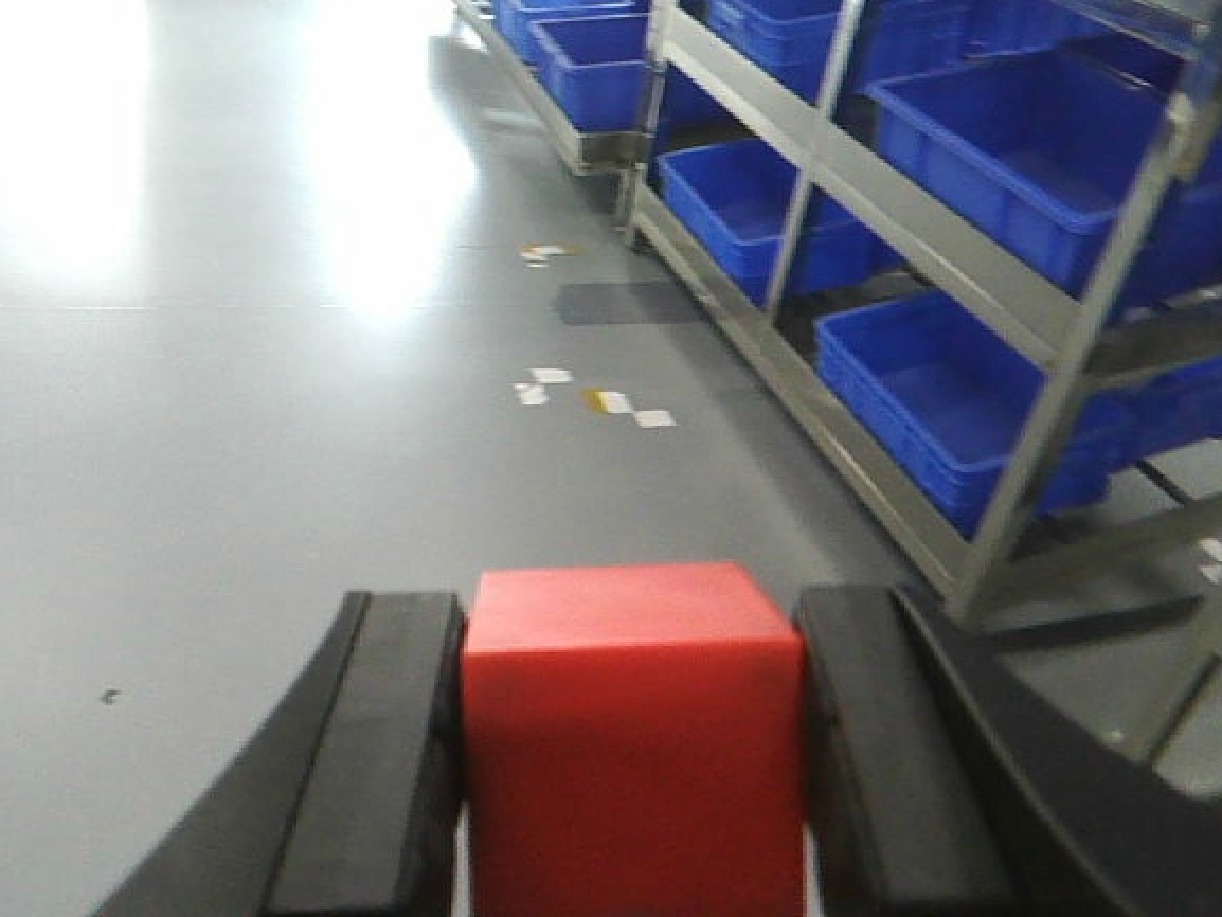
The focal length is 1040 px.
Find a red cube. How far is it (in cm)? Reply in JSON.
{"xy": [632, 689], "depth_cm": 10.0}
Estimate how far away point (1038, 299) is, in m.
1.326
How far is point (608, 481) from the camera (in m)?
1.760
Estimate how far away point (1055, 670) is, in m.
1.570
